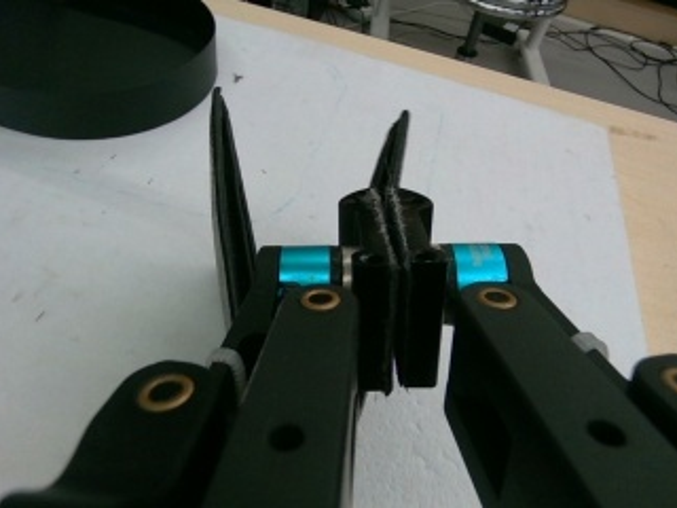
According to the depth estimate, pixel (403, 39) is 166.6 cm from the camera.
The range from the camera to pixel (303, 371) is 6.2 cm.
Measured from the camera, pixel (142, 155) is 25.2 cm away.
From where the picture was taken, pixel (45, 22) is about 32.0 cm away.
